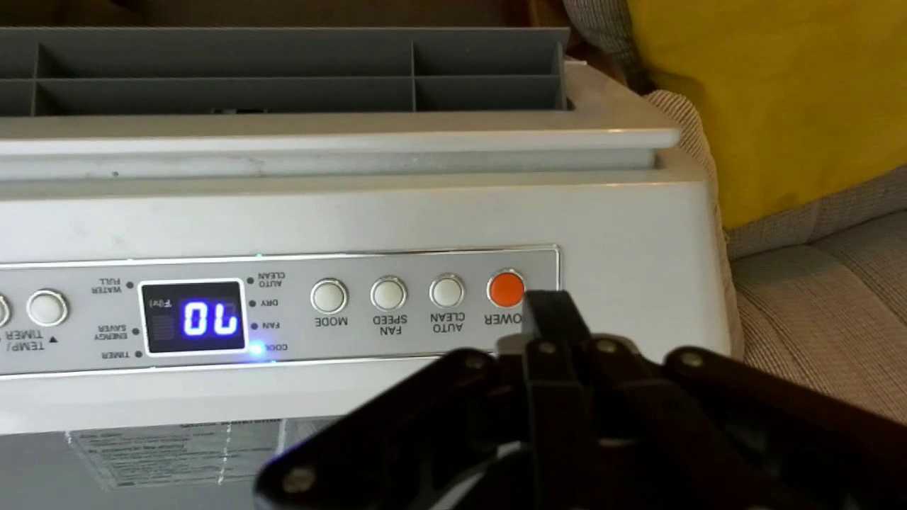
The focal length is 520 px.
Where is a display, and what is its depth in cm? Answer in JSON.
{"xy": [193, 309], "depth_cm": 22.3}
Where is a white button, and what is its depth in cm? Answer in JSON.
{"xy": [45, 307], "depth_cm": 21.7}
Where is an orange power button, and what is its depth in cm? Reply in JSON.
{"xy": [505, 285], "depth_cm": 23.3}
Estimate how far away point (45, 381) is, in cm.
22.2
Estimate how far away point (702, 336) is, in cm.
24.8
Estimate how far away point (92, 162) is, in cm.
22.5
